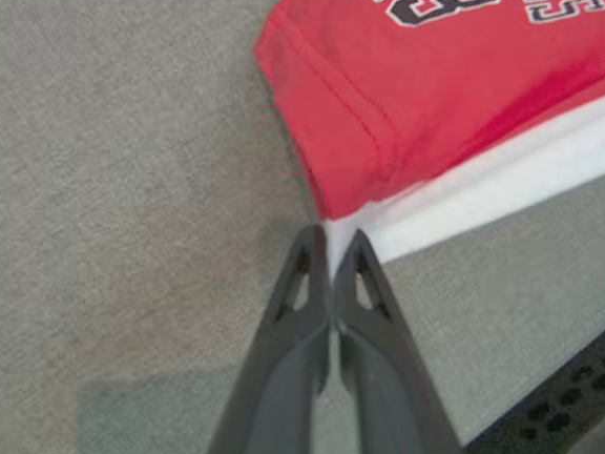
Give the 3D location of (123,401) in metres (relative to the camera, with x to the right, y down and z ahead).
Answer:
(-0.066, 0.064, 0.205)

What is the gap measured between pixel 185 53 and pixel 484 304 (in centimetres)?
16.4

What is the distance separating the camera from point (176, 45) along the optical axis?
0.21m

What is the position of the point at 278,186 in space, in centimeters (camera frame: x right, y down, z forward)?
(-1.0, -1.6, 21.0)

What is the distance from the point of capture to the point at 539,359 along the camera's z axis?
0.743ft

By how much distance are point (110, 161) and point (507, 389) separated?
0.620 feet

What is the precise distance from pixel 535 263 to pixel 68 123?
0.20 m

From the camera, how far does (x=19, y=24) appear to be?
20.5 centimetres

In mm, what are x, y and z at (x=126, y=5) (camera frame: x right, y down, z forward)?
(-72, -90, 207)

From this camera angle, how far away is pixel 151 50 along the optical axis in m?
0.21

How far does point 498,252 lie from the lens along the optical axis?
0.23 metres

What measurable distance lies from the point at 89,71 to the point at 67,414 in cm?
13.0

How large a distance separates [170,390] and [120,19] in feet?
0.48

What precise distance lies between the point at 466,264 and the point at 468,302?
0.02 m

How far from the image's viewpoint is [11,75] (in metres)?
0.20

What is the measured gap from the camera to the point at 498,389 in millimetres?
224

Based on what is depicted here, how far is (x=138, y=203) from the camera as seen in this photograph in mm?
205

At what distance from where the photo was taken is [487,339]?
0.733 feet
